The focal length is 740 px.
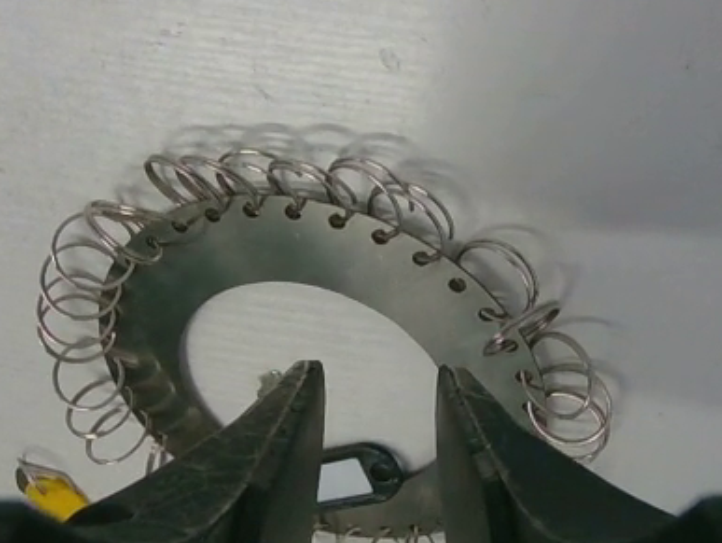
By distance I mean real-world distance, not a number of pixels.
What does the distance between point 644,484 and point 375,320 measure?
0.097 meters

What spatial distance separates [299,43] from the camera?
0.163m

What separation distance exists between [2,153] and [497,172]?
13.4 centimetres

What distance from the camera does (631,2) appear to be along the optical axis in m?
0.141

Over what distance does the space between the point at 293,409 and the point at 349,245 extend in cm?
8.4

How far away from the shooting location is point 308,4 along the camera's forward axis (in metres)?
0.158

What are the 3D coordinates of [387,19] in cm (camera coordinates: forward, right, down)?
(15.5, 0.6, -5.3)

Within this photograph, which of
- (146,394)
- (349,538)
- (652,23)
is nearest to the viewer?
(652,23)

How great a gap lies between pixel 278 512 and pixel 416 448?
151 mm

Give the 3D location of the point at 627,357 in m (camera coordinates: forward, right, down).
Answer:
(0.190, 0.070, 0.023)

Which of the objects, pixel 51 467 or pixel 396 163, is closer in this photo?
pixel 396 163

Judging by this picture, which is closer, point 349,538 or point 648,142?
point 648,142

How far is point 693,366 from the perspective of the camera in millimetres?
187

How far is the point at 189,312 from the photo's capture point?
0.220 m

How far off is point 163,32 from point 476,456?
0.126 m

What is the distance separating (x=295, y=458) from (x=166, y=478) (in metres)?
0.019

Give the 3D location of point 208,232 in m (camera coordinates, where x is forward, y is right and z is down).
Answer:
(0.199, -0.041, -0.010)

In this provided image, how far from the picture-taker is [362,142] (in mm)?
173

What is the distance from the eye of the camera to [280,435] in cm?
9.9

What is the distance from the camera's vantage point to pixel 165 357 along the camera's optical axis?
234 mm

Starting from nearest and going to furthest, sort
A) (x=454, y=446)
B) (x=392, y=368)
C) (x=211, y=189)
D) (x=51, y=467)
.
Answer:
(x=454, y=446) < (x=211, y=189) < (x=392, y=368) < (x=51, y=467)

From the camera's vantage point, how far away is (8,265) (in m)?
0.230

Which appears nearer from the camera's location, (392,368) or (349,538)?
(392,368)
